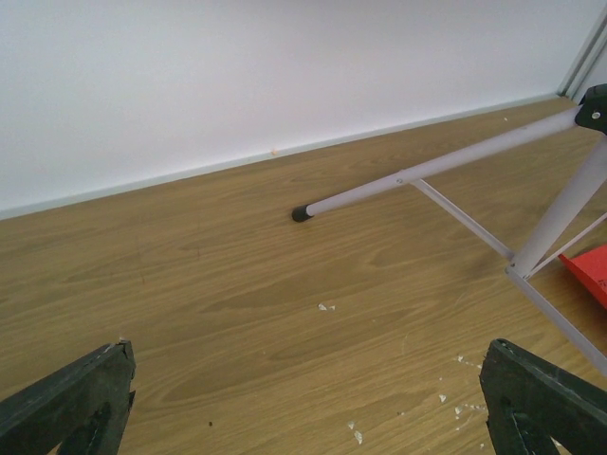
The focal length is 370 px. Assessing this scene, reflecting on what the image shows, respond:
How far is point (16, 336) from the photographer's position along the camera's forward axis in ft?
1.165

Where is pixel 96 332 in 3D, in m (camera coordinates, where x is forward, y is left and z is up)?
(0.360, 0.201, -0.099)

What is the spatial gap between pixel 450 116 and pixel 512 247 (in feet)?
1.033

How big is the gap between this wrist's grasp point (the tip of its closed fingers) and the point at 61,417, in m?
0.053

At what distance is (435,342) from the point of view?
1.193 ft

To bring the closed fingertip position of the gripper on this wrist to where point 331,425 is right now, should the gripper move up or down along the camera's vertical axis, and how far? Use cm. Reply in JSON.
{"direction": "down", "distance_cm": 12.9}

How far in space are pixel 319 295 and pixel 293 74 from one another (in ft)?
1.004

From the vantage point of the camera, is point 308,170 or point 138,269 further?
point 308,170

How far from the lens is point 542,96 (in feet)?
2.420

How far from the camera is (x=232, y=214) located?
0.474 meters

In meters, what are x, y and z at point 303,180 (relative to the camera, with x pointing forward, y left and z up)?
(0.524, -0.003, 0.071)

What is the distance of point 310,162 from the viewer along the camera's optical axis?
551mm

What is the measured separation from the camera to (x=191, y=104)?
1.585ft

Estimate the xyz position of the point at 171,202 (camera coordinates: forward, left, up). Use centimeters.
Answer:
(48.6, 17.1, 3.8)

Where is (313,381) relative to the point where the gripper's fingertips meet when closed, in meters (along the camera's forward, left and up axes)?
(0.240, -0.010, -0.101)

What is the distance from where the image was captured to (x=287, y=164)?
0.546 meters

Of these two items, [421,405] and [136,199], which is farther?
[136,199]

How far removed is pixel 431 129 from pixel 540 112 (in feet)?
0.756

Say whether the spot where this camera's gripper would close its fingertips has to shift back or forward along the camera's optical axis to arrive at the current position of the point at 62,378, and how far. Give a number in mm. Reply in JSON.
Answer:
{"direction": "back", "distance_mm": 23}

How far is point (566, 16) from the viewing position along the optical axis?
63.0cm

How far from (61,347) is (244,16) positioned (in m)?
0.405

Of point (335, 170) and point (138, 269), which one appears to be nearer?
point (138, 269)

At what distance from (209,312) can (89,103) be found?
28.5cm

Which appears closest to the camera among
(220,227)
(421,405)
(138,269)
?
(421,405)

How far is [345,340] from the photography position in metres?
0.363

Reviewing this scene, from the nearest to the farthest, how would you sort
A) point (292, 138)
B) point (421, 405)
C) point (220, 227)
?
1. point (421, 405)
2. point (220, 227)
3. point (292, 138)

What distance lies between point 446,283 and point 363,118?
1.056 feet
